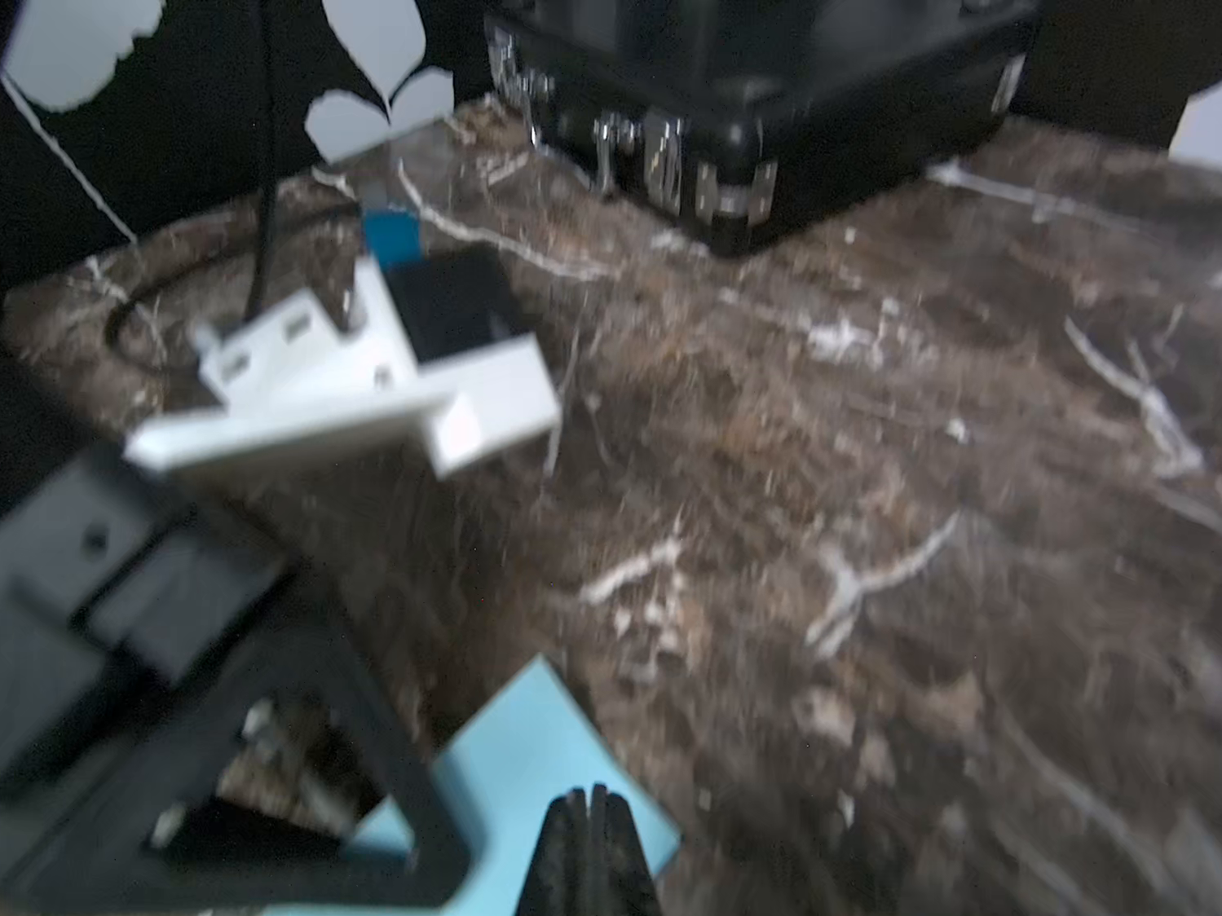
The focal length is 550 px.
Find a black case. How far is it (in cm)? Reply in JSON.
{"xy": [747, 113], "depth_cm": 24.3}
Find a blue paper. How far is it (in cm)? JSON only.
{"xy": [531, 751], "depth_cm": 14.2}
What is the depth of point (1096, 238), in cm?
26.6
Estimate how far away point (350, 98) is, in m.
0.46
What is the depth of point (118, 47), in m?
0.37
